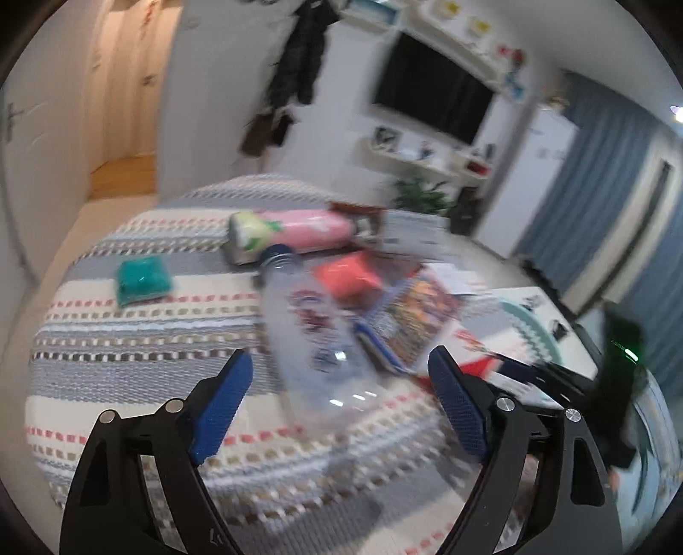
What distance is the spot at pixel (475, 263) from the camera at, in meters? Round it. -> The depth is 2.19m.
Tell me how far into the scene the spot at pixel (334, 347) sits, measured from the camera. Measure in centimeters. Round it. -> The camera is 16cm from the spot at pixel (334, 347).
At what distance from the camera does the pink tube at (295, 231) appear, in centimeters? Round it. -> Approximately 26cm.
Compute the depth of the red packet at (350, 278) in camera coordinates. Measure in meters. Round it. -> 0.24m.
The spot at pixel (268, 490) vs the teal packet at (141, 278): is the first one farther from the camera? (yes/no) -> No.
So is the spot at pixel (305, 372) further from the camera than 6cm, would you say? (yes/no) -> Yes.
